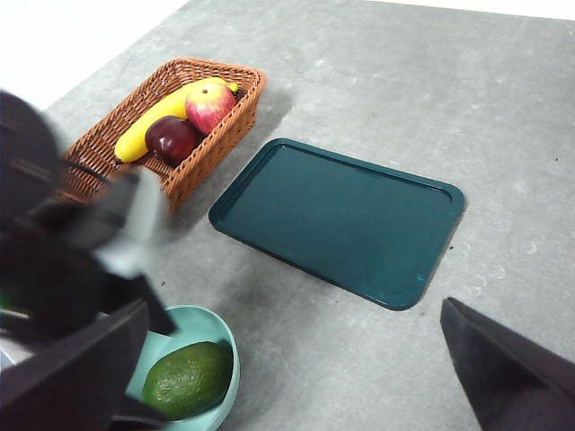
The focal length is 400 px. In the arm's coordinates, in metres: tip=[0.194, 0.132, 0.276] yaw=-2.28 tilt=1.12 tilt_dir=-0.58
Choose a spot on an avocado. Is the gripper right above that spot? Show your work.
Avocado: pixel (186, 379)
Where the gripper would land: below the picture
Offset right in the picture ~ -0.140 m
Offset up in the picture ~ 0.062 m
Picture right, in the arm's axes = (cos(yaw), sin(yaw)) = (cos(-2.28), sin(-2.28)) = (-0.651, -0.759)
Picture up, in the arm's axes = (-sin(yaw), cos(yaw)) = (0.759, -0.651)
Move = offset right * picture right + offset up * picture up = -0.140 * (-0.651, -0.759) + 0.062 * (0.759, -0.651) = (0.138, 0.066) m
Goal = tip + move = (0.194, 0.132) + (0.138, 0.066) = (0.332, 0.198) m
Distance to move = sqrt(0.138**2 + 0.066**2) = 0.153 m
Lined up (within 0.02 m)? 0.153 >= 0.02, so no
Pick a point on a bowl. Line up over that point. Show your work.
Bowl: pixel (186, 325)
Where the gripper would land: below the picture
Offset right in the picture ~ -0.156 m
Offset up in the picture ~ 0.116 m
Picture right, in the arm's axes = (cos(yaw), sin(yaw)) = (cos(-2.28), sin(-2.28)) = (-0.651, -0.759)
Picture up, in the arm's axes = (-sin(yaw), cos(yaw)) = (0.759, -0.651)
Move = offset right * picture right + offset up * picture up = -0.156 * (-0.651, -0.759) + 0.116 * (0.759, -0.651) = (0.190, 0.043) m
Goal = tip + move = (0.194, 0.132) + (0.190, 0.043) = (0.384, 0.175) m
Distance to move = sqrt(0.190**2 + 0.043**2) = 0.195 m
Lined up before moving (within 0.02 m)? 0.195 >= 0.02, so no
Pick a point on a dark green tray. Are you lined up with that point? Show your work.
Dark green tray: pixel (341, 221)
Where the gripper would land: below the picture
Offset right in the picture ~ -0.006 m
Offset up in the picture ~ 0.240 m
Picture right, in the arm's axes = (cos(yaw), sin(yaw)) = (cos(-2.28), sin(-2.28)) = (-0.651, -0.759)
Picture up, in the arm's axes = (-sin(yaw), cos(yaw)) = (0.759, -0.651)
Move = offset right * picture right + offset up * picture up = -0.006 * (-0.651, -0.759) + 0.240 * (0.759, -0.651) = (0.186, -0.152) m
Goal = tip + move = (0.194, 0.132) + (0.186, -0.152) = (0.380, -0.020) m
Distance to move = sqrt(0.186**2 + (-0.152)**2) = 0.240 m
Lined up (within 0.02 m)? 0.240 >= 0.02, so no
